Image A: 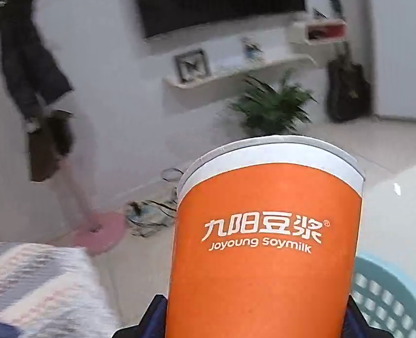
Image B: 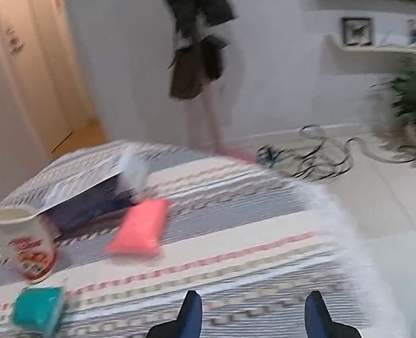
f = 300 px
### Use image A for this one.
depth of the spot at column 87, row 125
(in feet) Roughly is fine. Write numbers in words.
five feet

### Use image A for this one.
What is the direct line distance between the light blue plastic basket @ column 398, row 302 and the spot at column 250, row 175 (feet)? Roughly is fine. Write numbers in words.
one foot

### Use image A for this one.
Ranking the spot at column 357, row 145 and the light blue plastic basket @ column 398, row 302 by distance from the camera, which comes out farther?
the spot at column 357, row 145

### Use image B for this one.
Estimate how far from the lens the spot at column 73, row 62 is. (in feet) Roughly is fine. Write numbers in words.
ten feet

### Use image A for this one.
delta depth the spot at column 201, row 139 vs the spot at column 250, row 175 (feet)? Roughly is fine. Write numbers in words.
six feet

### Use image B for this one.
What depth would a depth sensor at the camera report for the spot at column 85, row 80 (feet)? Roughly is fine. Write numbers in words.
six feet

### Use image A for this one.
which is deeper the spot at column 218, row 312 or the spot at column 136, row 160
the spot at column 136, row 160

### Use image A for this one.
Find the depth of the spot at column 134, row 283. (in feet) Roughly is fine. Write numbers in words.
four feet

